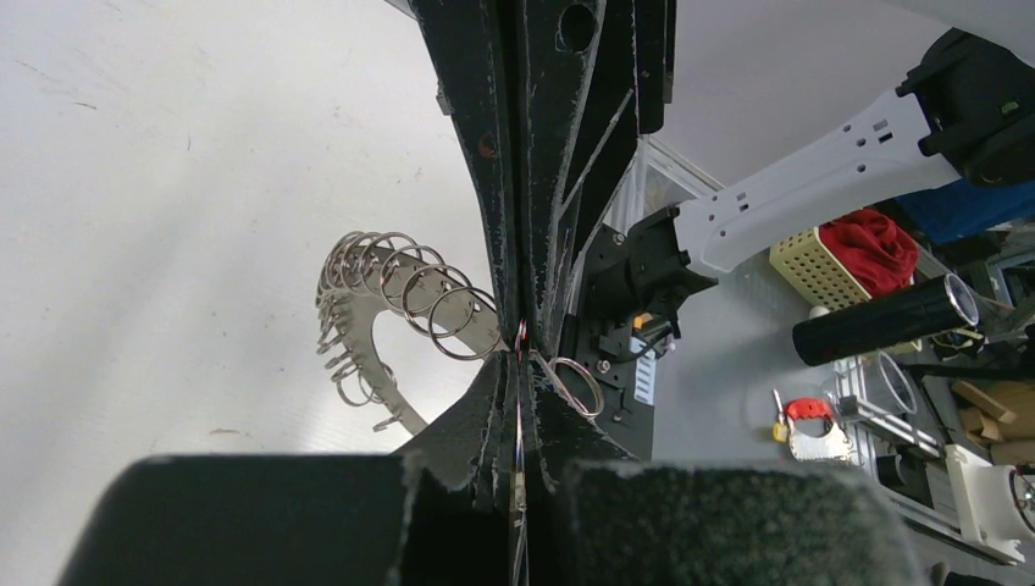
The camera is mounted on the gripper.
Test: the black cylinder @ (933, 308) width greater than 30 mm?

yes

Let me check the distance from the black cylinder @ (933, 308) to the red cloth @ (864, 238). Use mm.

Roughly 235 mm in a straight line.

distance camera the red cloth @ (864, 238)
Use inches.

It's about 33.5 in away.

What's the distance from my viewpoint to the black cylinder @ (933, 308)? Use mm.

Estimated at 647 mm.

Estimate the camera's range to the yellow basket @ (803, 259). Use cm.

That's 79.2 cm.

